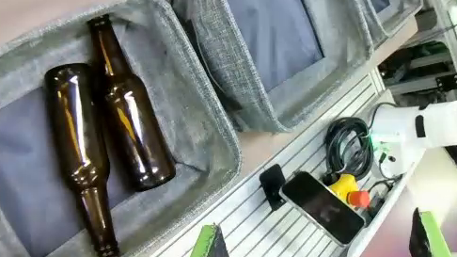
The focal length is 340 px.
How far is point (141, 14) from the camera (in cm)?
33.4
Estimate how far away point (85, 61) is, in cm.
33.3
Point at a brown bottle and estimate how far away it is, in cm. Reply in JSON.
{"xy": [138, 136], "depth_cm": 33.8}
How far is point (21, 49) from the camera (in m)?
0.26
